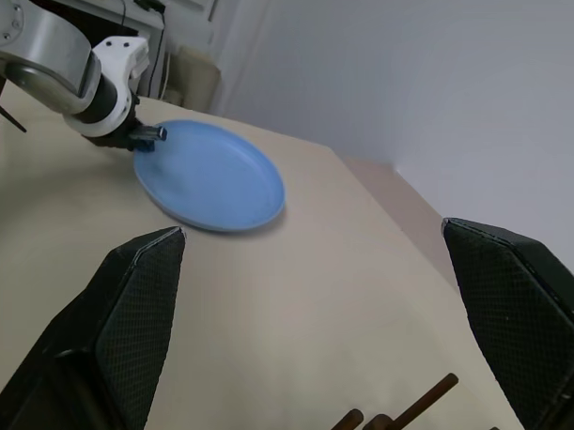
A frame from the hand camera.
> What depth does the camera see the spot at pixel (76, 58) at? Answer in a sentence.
From the lens, the spot at pixel (76, 58) is about 27.2 cm away.
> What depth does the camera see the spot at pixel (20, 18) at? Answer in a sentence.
From the lens, the spot at pixel (20, 18) is about 23.4 cm away.
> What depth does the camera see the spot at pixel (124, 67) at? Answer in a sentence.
From the lens, the spot at pixel (124, 67) is about 34.7 cm away.
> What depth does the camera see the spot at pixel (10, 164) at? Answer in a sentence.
From the lens, the spot at pixel (10, 164) is about 35.9 cm away.
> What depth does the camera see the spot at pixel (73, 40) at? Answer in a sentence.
From the lens, the spot at pixel (73, 40) is about 26.7 cm away.
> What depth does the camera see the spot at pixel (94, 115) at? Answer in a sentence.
From the lens, the spot at pixel (94, 115) is about 32.3 cm away.
